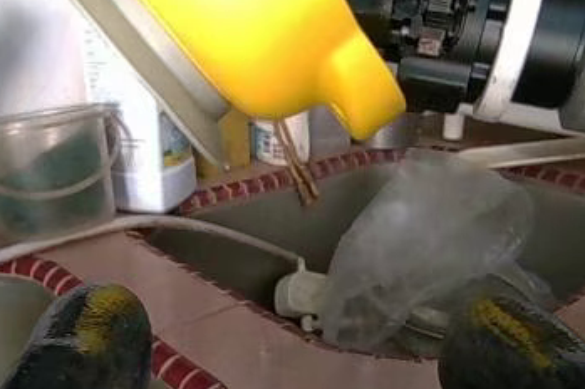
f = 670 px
Q: check: width of the plastic bag < 100 millimetres?
A: no
